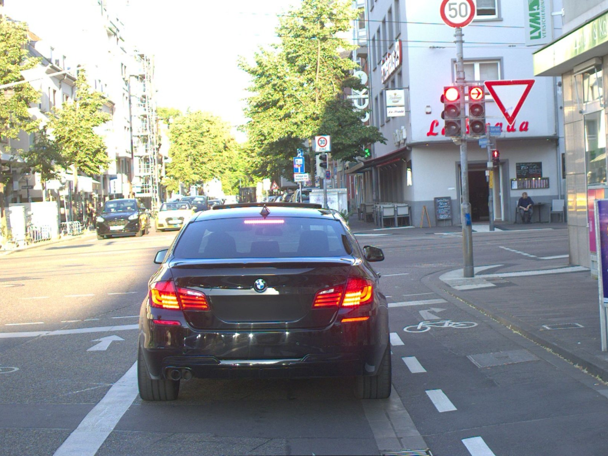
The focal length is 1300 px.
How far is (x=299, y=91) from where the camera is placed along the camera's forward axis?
53.4 meters

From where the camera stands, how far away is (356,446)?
8.25 metres

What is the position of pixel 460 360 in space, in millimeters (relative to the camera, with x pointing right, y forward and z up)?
(1412, 11729, -1190)

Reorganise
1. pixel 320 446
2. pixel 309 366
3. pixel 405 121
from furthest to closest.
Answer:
1. pixel 405 121
2. pixel 309 366
3. pixel 320 446

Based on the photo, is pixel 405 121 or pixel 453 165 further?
pixel 405 121

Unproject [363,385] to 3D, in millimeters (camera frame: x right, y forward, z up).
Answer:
(464, 10096, -1216)

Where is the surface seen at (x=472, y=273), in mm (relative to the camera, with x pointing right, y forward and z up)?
(2924, 22539, -780)

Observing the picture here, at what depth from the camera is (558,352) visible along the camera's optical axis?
38.1ft

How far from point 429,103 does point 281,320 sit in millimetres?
41787

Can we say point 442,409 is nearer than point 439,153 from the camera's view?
Yes

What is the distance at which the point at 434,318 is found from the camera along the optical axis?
15.4 meters

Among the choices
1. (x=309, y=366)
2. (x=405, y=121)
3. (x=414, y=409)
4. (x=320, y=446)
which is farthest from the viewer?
(x=405, y=121)

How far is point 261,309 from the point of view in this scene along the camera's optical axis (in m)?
8.93

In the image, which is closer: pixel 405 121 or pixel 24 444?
pixel 24 444

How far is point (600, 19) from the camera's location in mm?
20477

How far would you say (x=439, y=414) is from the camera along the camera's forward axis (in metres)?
9.15

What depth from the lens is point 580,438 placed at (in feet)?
25.7

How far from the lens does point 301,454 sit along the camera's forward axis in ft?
26.0

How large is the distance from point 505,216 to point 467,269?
96.8 feet

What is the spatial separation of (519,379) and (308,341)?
2.36 metres

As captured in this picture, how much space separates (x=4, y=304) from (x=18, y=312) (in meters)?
1.63

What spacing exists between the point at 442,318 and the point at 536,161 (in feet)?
117

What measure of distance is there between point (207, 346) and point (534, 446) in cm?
235
